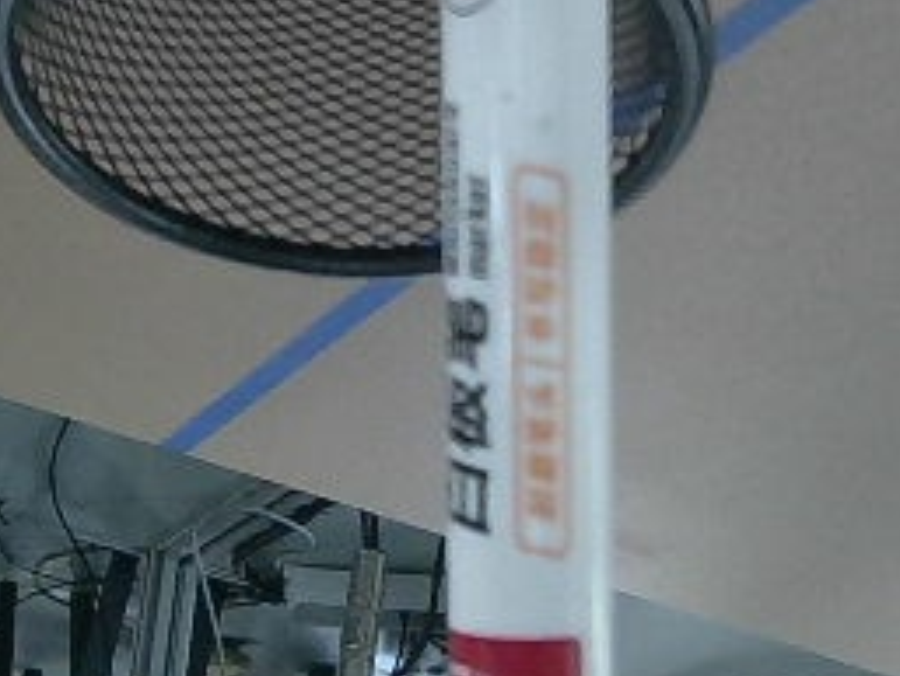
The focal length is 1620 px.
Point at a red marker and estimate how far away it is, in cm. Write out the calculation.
Location: (513, 443)
Edges: (451, 456), (612, 454)
Size in the image = √((612 - 451)² + (456 - 454)²) = 161 px
Real size ≈ 1.3 cm
Depth = focal length · real size / size in the image = 1620 · 1.3 / 161 = 13.1 cm
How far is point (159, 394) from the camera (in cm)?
53.9
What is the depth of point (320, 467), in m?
0.58
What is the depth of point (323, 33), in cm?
24.3
